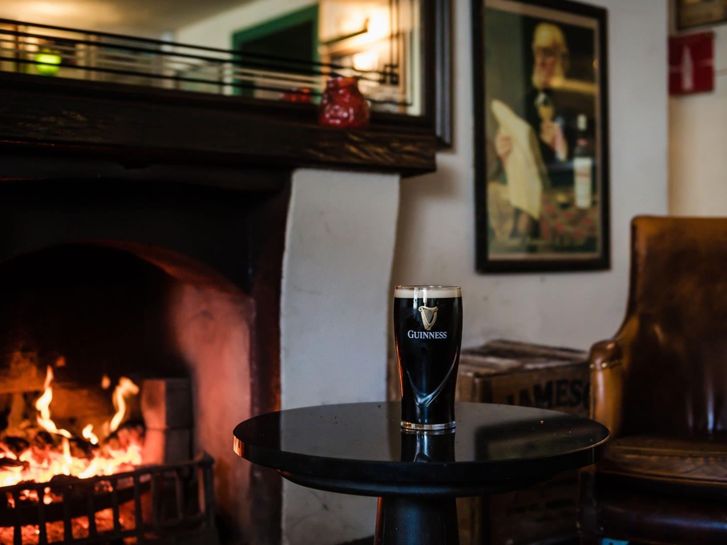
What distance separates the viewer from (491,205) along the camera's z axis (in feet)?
9.28

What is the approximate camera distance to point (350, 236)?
2253 millimetres

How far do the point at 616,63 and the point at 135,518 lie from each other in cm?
237

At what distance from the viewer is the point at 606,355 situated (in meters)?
1.94

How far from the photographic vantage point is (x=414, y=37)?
8.56ft

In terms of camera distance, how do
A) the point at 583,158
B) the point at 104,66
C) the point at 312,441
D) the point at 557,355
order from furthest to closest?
the point at 583,158 > the point at 557,355 > the point at 104,66 > the point at 312,441

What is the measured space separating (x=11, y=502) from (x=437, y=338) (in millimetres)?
1489

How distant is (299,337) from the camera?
7.19 ft

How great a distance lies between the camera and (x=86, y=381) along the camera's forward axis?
2444 millimetres

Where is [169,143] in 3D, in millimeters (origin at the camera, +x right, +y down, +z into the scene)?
(-423, -282, 1858)

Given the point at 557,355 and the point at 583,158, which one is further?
the point at 583,158

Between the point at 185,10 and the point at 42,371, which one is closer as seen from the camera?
the point at 42,371

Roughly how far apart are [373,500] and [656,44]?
7.15 ft

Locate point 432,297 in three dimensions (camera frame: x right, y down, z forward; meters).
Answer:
(0.10, 0.04, 1.22)

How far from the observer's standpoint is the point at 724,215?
13.1ft

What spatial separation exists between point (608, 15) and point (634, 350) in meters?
1.63

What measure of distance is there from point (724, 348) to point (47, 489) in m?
1.78

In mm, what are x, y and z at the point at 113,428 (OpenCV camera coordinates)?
(-725, 453, 2478)

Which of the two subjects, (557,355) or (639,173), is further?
(639,173)

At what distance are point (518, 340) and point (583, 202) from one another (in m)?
0.60

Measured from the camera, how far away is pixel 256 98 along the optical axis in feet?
6.82

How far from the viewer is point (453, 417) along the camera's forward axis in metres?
1.28

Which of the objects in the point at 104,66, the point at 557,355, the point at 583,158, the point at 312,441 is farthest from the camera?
the point at 583,158
